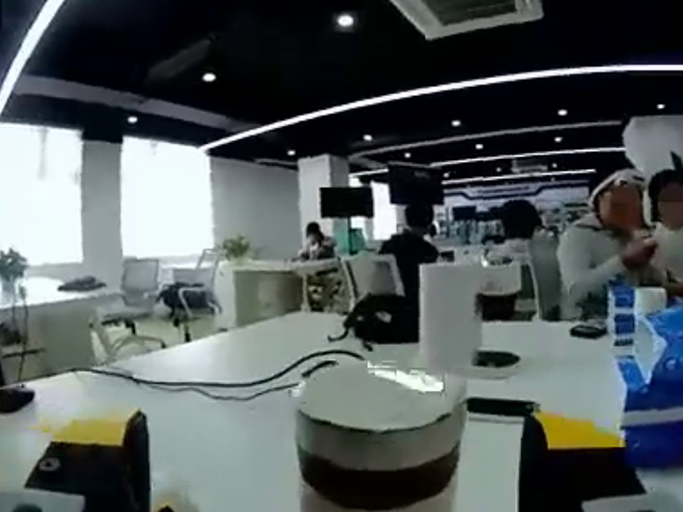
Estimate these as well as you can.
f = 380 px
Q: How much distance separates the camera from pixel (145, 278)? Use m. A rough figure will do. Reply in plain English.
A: It's 3.4 m away.
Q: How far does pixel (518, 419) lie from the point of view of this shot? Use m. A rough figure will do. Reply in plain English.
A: Estimated at 0.5 m.
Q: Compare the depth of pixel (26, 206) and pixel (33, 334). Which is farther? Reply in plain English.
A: Pixel (26, 206) is farther.
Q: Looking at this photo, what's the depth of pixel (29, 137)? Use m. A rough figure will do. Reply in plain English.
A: Roughly 3.4 m from the viewpoint.
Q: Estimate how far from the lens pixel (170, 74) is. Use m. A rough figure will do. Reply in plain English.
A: 3.7 m from the camera.
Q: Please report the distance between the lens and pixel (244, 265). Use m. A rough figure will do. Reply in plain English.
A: 4.2 m, roughly.
